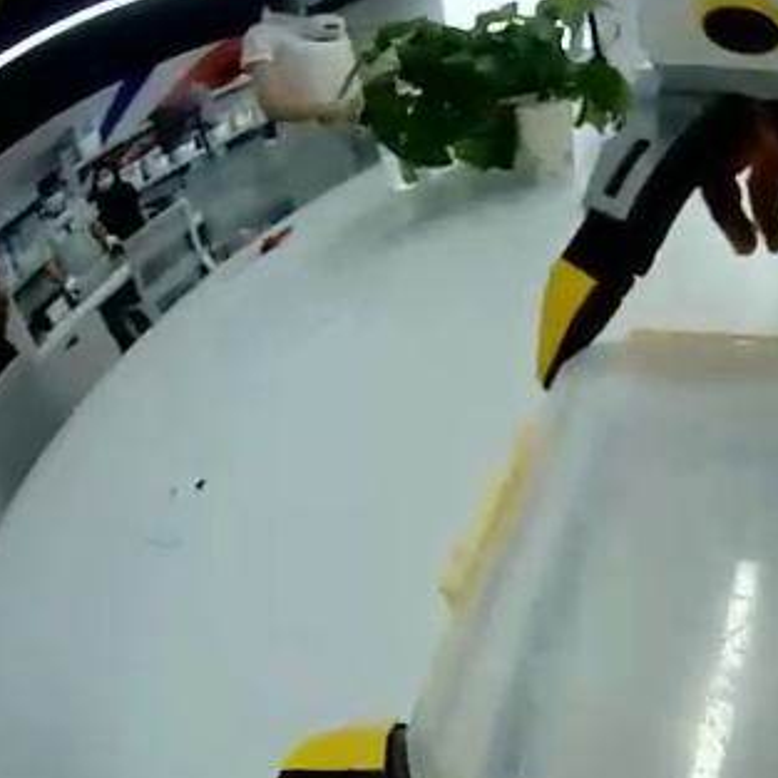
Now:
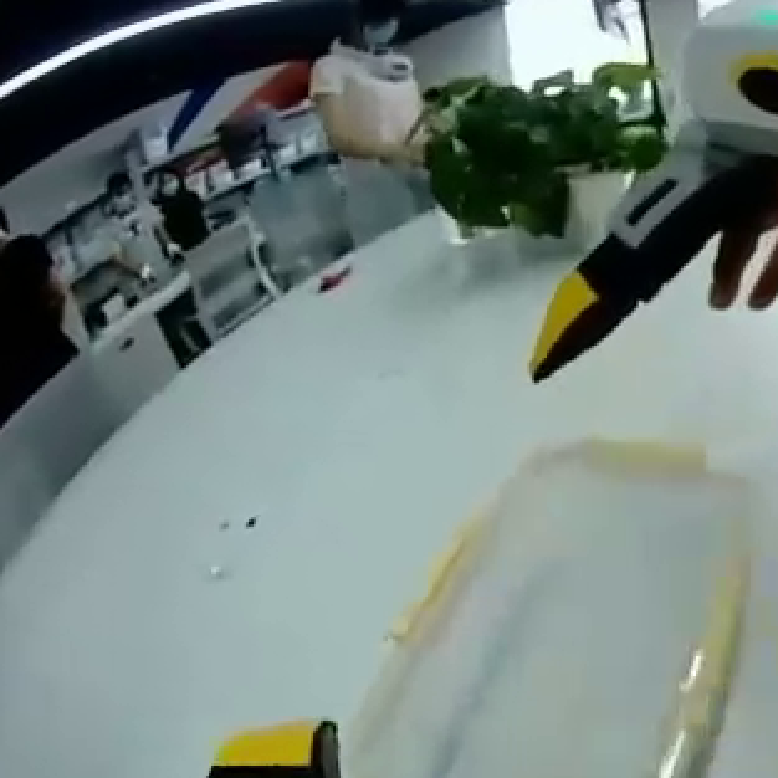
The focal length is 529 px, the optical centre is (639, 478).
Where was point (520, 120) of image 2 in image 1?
[464, 52]
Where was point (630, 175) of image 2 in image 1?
[578, 104]
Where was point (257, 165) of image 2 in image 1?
[191, 146]
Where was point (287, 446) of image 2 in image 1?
[239, 405]
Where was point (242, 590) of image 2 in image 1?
[202, 562]
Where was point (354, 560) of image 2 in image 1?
[318, 511]
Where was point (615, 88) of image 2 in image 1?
[560, 20]
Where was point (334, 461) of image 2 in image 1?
[289, 412]
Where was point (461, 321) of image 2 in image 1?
[412, 260]
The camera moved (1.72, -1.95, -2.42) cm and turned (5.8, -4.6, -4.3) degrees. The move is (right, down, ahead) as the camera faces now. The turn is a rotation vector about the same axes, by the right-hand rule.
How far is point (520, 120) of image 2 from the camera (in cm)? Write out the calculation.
In image 1: (464, 52)
Lens distortion: too large to triangulate
Estimated depth ≈ 53.0 cm
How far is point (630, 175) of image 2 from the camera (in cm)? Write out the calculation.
In image 1: (578, 104)
Lens distortion: too large to triangulate
Estimated depth ≈ 64.1 cm
